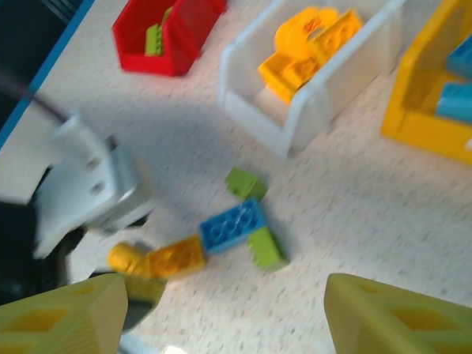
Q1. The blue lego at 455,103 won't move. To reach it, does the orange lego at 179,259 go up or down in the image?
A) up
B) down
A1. A

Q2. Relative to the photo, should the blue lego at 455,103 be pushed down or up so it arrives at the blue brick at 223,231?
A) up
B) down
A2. B

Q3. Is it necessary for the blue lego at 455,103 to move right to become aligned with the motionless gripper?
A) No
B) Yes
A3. A

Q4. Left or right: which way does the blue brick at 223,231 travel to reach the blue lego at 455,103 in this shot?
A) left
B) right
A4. B

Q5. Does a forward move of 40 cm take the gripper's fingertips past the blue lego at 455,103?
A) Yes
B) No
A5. A

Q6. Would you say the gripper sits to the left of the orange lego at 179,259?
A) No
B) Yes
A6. A

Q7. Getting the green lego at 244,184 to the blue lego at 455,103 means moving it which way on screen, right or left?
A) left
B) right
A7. B

